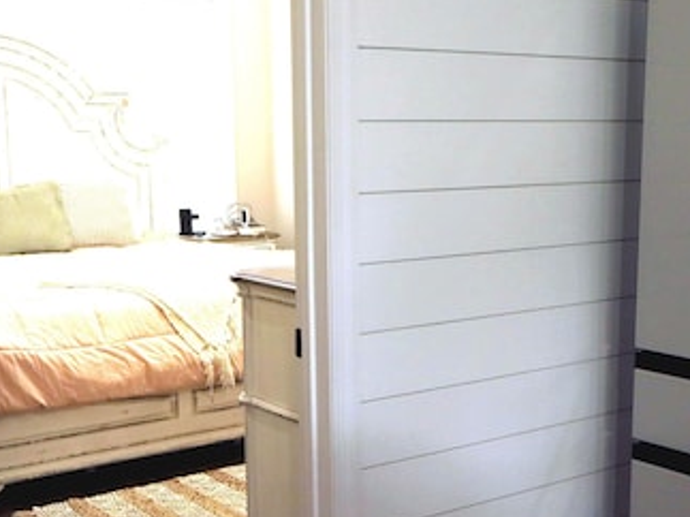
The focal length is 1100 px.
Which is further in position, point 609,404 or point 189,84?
point 189,84

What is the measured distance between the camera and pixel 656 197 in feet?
7.98

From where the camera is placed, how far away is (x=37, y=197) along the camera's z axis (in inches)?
229

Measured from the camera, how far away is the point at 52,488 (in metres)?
4.31

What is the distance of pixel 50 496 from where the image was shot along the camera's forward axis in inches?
166

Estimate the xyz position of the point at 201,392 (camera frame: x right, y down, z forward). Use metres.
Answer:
(-0.57, 0.54, 4.46)

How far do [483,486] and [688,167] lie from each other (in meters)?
0.84

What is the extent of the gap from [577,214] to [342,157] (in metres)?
0.67

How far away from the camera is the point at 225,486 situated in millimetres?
4259

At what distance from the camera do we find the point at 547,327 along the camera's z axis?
2.53 meters

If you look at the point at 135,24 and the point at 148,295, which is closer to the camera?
the point at 148,295

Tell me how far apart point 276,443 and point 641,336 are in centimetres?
91

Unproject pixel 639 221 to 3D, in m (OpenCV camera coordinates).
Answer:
(0.68, -0.09, 2.53)

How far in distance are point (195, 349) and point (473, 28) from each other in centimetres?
237

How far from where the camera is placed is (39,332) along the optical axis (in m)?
4.15

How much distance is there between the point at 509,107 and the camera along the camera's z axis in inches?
94.9

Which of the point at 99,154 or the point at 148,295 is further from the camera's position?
the point at 99,154

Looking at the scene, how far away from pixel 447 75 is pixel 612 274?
0.69 metres

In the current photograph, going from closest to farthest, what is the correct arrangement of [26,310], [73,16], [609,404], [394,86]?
[394,86], [609,404], [26,310], [73,16]

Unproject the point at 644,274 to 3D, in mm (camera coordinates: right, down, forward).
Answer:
(678, 36, 2465)

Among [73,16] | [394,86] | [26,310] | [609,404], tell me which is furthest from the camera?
[73,16]

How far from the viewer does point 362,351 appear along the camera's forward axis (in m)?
2.25

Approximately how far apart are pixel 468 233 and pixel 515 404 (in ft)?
1.39
